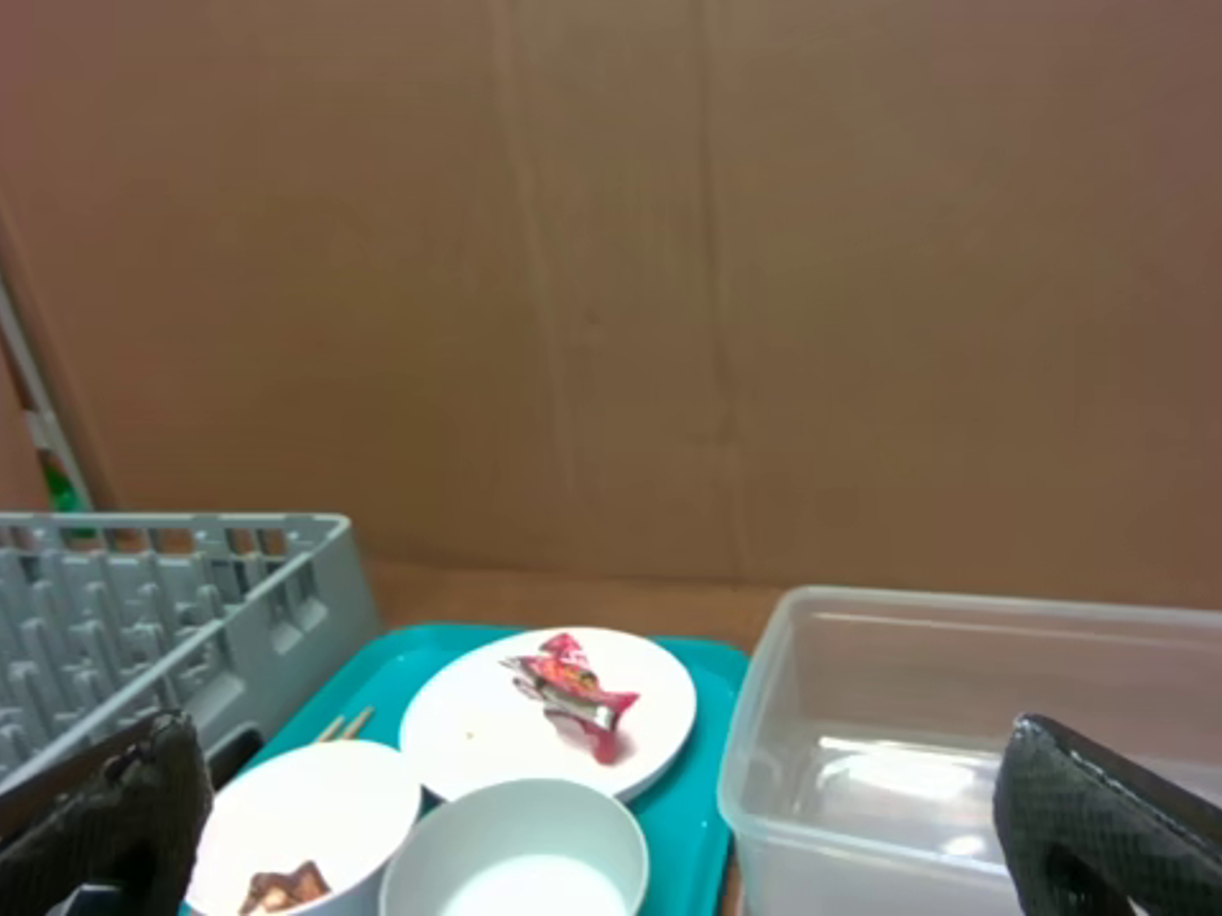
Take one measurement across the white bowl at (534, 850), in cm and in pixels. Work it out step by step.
Actual size ~ 11.4 cm
Edge pixels: (404, 847), (644, 847)
Size in the image = 644 - 404 = 240 px
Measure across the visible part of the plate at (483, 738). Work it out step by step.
Actual size ~ 18.4 cm
Edge pixels: (406, 714), (695, 714)
Size in the image = 695 - 406 = 289 px
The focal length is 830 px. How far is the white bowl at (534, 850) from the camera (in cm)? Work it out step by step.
Distance from the camera = focal length * actual size / size in the image = 830 * 11.4 / 240 = 39.4 cm
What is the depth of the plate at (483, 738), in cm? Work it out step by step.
Distance from the camera = focal length * actual size / size in the image = 830 * 18.4 / 289 = 52.8 cm
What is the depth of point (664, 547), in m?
0.71
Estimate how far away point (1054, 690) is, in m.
0.43
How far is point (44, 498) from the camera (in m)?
1.03
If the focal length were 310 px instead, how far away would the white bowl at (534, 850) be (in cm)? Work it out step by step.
Distance from the camera = focal length * actual size / size in the image = 310 * 11.4 / 240 = 14.7 cm
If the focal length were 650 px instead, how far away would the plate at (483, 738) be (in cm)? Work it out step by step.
Distance from the camera = focal length * actual size / size in the image = 650 * 18.4 / 289 = 41.4 cm
